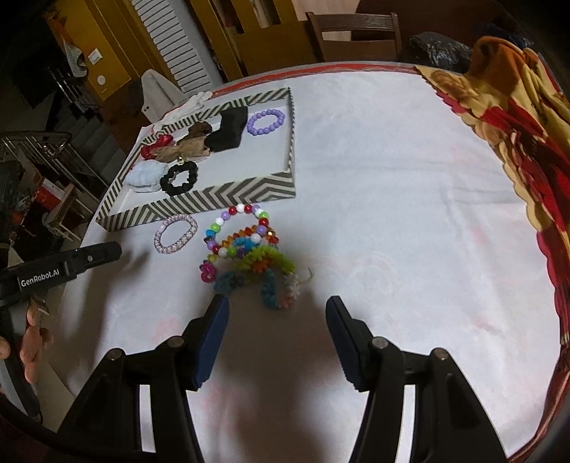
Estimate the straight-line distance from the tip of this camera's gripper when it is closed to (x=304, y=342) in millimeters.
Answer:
49

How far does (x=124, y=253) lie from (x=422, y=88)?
0.623m

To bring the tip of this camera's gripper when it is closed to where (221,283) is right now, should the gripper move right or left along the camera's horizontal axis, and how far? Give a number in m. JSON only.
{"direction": "left", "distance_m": 0.049}

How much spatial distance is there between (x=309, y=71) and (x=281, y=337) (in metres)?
0.576

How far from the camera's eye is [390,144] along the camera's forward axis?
228 mm

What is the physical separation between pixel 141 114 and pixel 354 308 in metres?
1.248

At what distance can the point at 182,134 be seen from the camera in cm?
38.0

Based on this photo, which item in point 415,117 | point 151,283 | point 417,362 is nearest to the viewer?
point 417,362

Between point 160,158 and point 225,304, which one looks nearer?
point 225,304

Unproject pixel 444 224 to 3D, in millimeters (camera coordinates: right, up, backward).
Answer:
(160, 18, -162)

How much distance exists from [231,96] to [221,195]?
15.07 inches

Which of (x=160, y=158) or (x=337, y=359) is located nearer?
(x=337, y=359)

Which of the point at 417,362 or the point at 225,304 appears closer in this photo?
the point at 417,362

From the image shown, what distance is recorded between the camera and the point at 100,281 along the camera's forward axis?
0.826 feet

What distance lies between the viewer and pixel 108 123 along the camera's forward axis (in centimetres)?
81.2

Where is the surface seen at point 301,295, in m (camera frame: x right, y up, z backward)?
(0.021, -0.042, -0.171)

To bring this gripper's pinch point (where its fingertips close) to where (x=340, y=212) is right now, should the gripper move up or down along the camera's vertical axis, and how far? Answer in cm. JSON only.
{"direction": "up", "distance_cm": 6.6}

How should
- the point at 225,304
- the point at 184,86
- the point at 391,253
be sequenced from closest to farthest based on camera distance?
the point at 225,304
the point at 391,253
the point at 184,86

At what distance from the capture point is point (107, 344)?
7.72 inches

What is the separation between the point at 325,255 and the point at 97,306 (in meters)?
0.318

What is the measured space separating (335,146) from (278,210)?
0.382 ft

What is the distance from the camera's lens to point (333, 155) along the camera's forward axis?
239 millimetres

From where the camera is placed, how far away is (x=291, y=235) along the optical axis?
0.200 metres

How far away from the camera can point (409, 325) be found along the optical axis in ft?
0.442

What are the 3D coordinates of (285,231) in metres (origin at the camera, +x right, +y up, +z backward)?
(0.009, 0.011, -0.204)

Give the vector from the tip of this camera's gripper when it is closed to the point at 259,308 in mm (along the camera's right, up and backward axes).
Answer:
(-14, -17, -46)

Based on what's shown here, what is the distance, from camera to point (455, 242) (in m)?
0.151
